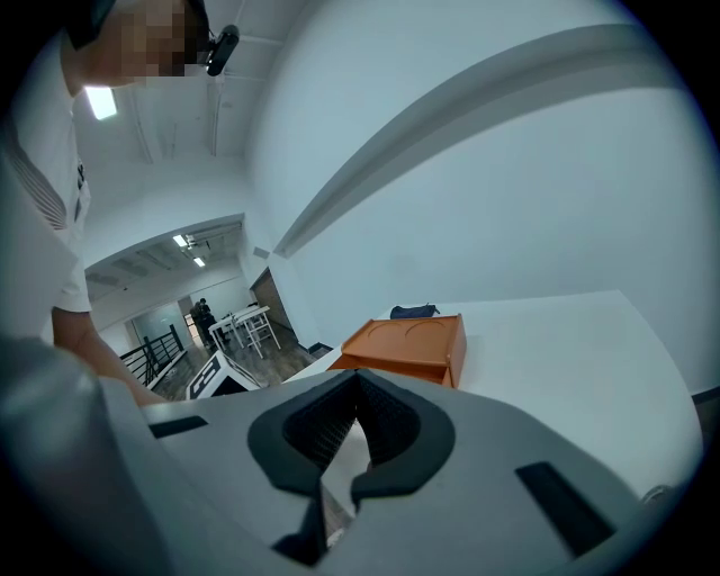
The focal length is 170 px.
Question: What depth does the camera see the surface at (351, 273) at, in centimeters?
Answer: approximately 126.0 cm

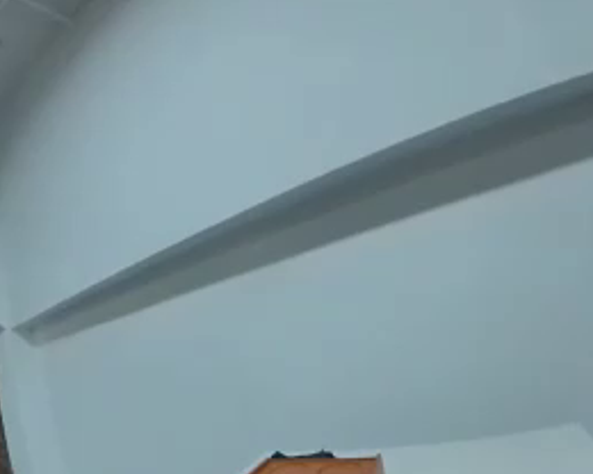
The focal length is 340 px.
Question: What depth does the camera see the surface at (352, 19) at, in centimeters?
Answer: approximately 101.9 cm

